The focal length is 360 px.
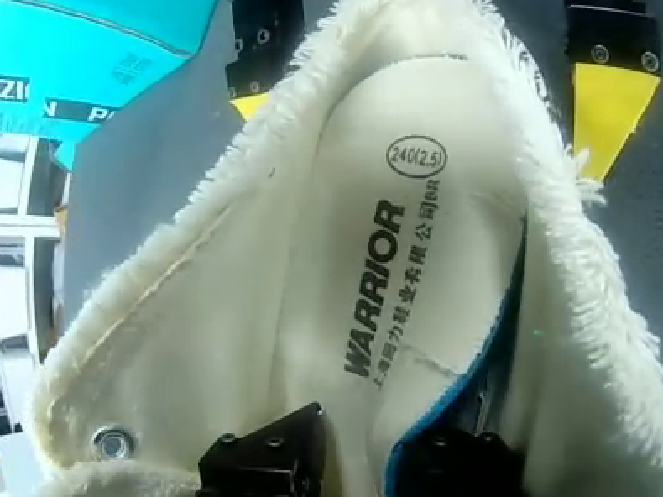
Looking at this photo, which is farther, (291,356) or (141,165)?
(141,165)

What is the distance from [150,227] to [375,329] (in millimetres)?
183

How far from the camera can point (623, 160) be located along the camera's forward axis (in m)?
0.076

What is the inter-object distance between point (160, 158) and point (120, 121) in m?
0.115

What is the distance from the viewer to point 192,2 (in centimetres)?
18.3

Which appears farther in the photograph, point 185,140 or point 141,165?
point 141,165

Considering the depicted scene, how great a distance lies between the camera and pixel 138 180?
0.757 feet

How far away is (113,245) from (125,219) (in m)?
0.031

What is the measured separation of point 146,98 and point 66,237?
0.251m

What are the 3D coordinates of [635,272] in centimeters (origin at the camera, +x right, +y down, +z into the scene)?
(8.6, 0.5, 7.4)

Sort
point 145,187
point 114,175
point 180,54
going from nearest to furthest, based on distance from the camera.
point 180,54, point 145,187, point 114,175

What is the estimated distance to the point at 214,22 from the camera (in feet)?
0.646

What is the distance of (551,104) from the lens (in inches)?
3.53

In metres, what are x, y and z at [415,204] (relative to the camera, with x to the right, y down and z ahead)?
(0.022, -0.012, 0.091)

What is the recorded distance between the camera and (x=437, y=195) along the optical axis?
0.289 ft

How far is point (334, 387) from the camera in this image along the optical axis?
96 millimetres

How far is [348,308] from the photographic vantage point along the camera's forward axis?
9.7cm

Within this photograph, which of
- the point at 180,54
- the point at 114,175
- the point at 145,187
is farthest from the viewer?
the point at 114,175

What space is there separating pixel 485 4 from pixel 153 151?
0.218 m

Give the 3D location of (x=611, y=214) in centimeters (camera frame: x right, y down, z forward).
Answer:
(8.0, -1.2, 7.9)

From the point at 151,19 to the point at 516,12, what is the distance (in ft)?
0.645

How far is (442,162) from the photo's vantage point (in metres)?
0.088
